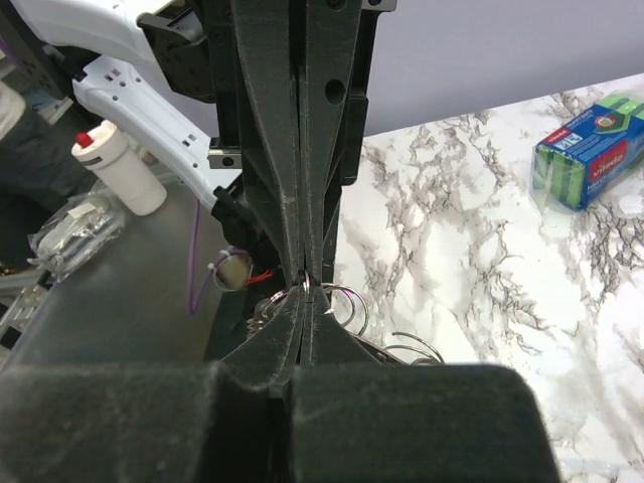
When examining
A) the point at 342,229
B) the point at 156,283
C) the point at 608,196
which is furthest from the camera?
the point at 156,283

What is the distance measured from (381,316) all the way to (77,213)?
59.2 centimetres

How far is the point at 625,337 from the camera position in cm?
35.6

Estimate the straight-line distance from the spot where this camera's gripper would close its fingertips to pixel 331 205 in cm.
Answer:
6.3

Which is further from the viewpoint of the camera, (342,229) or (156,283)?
(156,283)

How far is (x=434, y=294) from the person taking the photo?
451 millimetres

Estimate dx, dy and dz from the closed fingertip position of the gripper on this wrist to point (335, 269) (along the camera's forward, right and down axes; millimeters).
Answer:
(375, 20, 14)

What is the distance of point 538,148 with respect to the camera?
0.446 meters

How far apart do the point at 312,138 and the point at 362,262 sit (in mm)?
373

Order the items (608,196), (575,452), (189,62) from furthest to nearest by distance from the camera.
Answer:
(608,196)
(575,452)
(189,62)

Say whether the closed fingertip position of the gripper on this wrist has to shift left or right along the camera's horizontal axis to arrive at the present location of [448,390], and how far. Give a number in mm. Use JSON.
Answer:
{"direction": "right", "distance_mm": 16}

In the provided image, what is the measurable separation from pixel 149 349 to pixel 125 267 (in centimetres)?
20.5

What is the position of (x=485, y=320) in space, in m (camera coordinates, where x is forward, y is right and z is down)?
(0.411, 0.168, 0.080)

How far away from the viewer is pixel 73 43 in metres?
0.355

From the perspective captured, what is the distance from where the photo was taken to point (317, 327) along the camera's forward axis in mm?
101

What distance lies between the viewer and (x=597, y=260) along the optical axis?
412 mm

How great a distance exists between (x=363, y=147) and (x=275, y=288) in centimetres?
29.9

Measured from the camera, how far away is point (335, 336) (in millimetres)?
94

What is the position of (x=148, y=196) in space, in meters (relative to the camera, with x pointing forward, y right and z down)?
(0.748, -0.335, -0.089)

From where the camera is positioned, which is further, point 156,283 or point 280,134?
point 156,283

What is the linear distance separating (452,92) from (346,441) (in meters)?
0.716

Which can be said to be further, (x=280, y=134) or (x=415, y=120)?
(x=415, y=120)

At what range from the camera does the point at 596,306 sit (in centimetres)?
38.2

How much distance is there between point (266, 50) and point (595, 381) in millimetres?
376

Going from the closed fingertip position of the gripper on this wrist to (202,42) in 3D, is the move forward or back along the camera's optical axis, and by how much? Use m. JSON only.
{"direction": "forward", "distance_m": 0.104}

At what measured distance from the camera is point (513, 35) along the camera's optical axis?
585 mm

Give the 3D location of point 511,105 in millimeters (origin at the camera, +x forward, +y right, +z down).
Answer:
(622, 297, -220)
